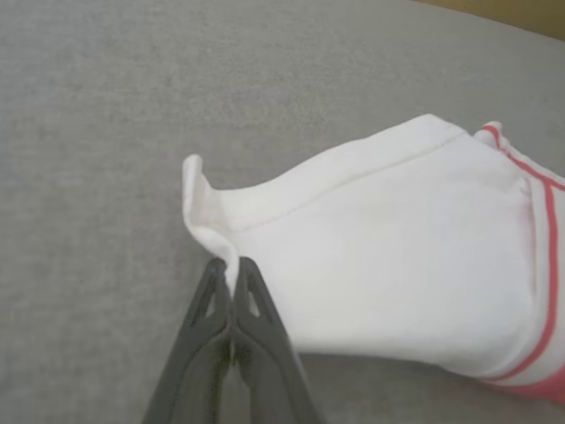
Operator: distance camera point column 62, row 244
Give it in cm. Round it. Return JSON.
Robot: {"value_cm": 11}
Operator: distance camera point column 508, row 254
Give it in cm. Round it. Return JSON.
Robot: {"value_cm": 13}
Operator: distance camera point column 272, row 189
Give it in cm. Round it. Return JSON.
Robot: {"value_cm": 14}
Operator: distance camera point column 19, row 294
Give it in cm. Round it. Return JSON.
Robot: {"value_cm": 9}
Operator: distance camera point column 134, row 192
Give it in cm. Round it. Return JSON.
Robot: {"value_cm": 12}
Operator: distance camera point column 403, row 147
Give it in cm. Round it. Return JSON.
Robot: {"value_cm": 15}
